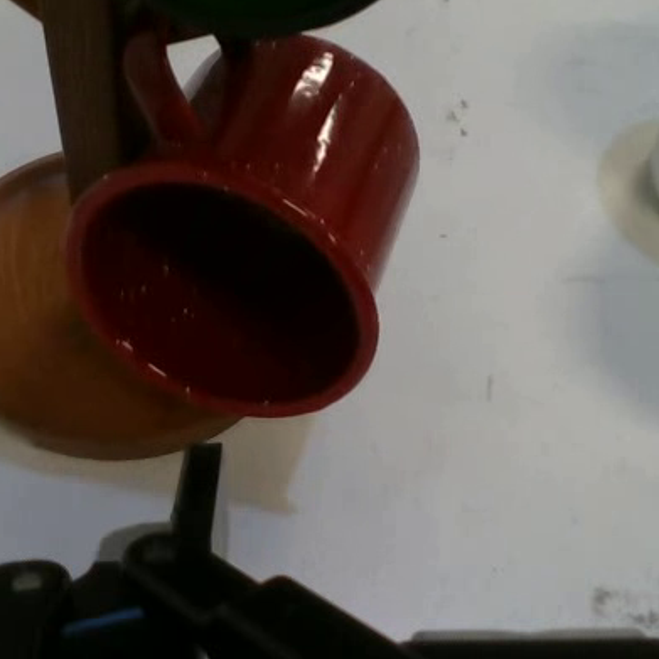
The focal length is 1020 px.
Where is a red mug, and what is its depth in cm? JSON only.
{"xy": [225, 253], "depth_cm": 36.8}
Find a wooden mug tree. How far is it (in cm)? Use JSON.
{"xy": [12, 336], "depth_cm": 38.4}
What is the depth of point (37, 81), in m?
0.498
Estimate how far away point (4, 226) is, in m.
0.412
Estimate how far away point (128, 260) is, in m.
0.339
